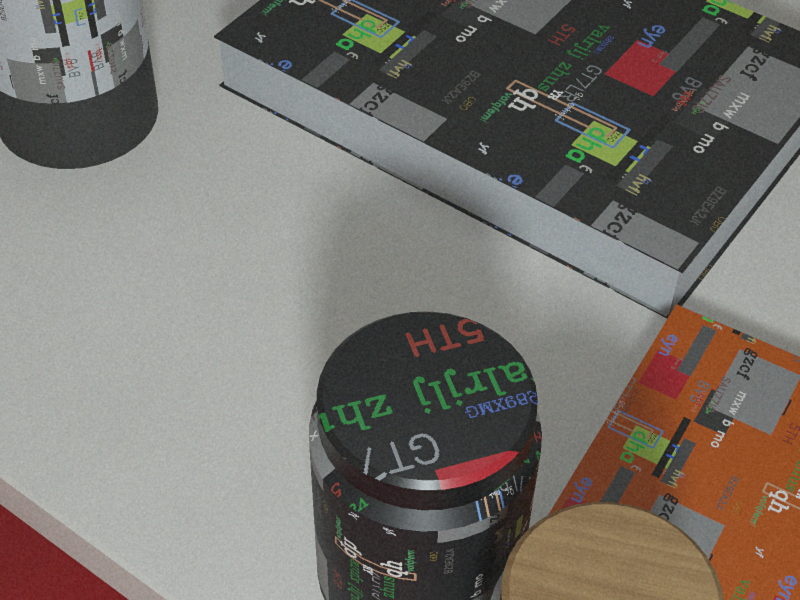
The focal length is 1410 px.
Seen from the camera, the point at [510, 228] lies at a depth of 619 millimetres.
The camera sees the jar @ [421, 460] at a depth of 412 millimetres.
The picture puts the point at [300, 430] at a depth of 552 millimetres.
Ranking the point at [449, 36] and the point at [447, 395] by depth, the farther comes out as the point at [449, 36].
Along the camera's viewing axis, the point at [522, 99] is 633 millimetres out.
The camera sees the point at [49, 363] at a depth of 572 millimetres.
The real-world distance between the point at [49, 363] and the point at [447, 395] is approximately 213 millimetres.
